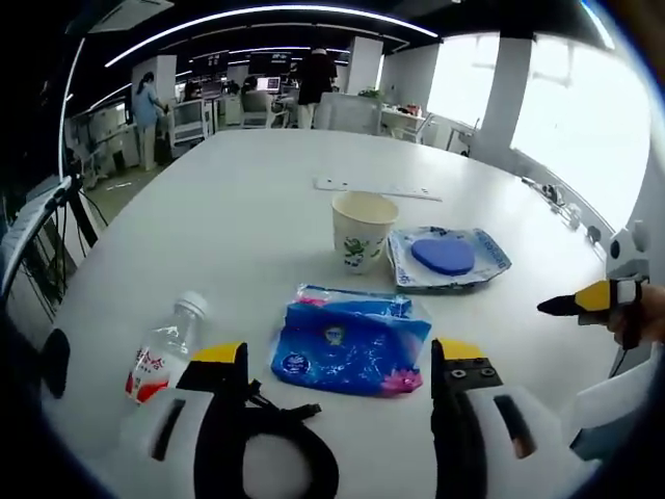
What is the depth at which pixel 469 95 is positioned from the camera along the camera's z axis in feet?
7.949

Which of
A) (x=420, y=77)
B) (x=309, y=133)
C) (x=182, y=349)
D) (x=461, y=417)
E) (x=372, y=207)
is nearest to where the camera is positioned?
(x=461, y=417)

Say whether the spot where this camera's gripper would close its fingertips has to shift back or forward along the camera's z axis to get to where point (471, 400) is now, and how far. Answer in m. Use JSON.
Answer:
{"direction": "back", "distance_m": 0.070}

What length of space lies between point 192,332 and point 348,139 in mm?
817

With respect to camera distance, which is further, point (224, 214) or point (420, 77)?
point (420, 77)

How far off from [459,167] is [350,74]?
17.775 feet

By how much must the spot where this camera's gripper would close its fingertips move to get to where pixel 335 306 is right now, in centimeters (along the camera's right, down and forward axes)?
(-0.3, 1.0, 9.5)

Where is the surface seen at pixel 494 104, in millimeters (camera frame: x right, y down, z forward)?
(2040, -1883, 1901)

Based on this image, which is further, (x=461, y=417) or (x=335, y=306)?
(x=335, y=306)

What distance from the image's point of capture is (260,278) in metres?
0.239

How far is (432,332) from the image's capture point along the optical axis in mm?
211

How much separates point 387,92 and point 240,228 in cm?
633.0

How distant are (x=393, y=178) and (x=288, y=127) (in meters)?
2.603

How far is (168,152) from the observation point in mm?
2336

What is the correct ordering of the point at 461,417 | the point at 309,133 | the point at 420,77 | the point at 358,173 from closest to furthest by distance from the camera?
the point at 461,417 → the point at 358,173 → the point at 309,133 → the point at 420,77

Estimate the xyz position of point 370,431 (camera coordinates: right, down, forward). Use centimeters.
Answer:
(2.5, 15.0, 13.0)

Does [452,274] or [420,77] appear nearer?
[452,274]

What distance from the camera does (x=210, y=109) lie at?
2.387m

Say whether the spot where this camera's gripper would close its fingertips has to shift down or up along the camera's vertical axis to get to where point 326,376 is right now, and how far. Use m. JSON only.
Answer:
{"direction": "down", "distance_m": 0.057}

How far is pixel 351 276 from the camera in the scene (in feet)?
0.854

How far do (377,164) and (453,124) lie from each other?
132.32 inches

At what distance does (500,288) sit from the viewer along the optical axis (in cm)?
27.1

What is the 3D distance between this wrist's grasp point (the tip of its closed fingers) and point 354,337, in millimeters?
68

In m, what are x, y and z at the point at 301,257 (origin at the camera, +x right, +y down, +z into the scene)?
(-0.048, 0.013, 0.274)

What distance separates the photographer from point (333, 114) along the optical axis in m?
1.371

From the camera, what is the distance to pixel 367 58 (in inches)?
160.20

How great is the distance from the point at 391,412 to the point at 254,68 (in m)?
3.621
